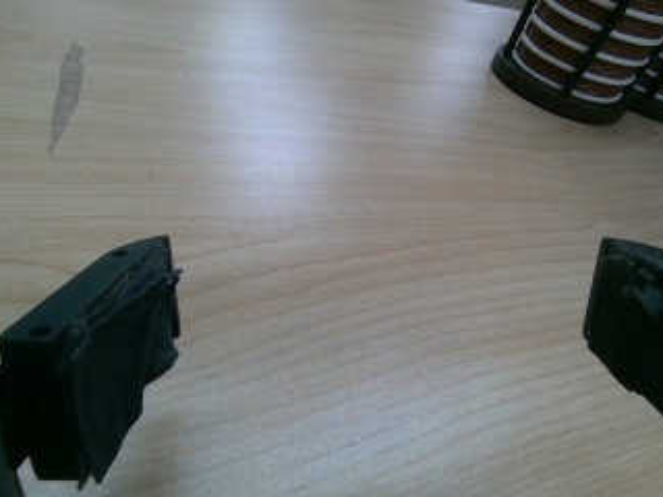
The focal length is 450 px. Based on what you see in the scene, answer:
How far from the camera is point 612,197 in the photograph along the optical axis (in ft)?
0.82

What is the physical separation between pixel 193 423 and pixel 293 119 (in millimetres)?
158

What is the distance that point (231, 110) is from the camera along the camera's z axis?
21.8cm

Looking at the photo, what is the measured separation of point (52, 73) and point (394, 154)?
0.538ft

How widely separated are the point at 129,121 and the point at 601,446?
21.3 centimetres

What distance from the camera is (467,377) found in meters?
0.14

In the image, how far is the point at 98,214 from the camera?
0.501 ft

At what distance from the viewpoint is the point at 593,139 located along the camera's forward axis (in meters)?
0.30

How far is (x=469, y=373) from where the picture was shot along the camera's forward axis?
0.467 ft

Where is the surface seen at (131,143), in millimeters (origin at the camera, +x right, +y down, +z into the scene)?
(-82, -43, 183)

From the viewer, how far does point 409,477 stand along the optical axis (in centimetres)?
11.5

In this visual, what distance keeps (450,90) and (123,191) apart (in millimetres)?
224

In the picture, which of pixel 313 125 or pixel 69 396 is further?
pixel 313 125

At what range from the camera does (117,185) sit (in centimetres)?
16.5

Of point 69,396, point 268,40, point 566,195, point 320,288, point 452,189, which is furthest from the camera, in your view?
point 268,40

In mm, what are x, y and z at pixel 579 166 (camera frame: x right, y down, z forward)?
(148, -49, 266)

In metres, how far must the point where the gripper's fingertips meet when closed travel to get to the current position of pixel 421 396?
0.04

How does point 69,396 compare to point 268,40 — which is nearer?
point 69,396

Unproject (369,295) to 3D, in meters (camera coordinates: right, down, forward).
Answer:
(0.013, 0.016, 0.156)

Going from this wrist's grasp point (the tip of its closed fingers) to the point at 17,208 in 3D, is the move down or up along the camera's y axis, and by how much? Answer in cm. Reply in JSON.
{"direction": "up", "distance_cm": 2.0}

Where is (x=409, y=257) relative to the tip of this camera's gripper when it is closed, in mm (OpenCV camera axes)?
(19, -3, 62)

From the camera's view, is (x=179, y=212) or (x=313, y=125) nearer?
(x=179, y=212)

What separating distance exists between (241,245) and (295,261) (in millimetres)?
20

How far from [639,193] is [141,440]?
28.5cm

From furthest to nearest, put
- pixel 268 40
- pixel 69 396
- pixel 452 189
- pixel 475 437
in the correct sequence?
pixel 268 40 > pixel 452 189 > pixel 475 437 > pixel 69 396

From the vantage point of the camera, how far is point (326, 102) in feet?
0.81

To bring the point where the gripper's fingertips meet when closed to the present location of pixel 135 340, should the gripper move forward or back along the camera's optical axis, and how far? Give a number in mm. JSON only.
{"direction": "back", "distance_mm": 35}
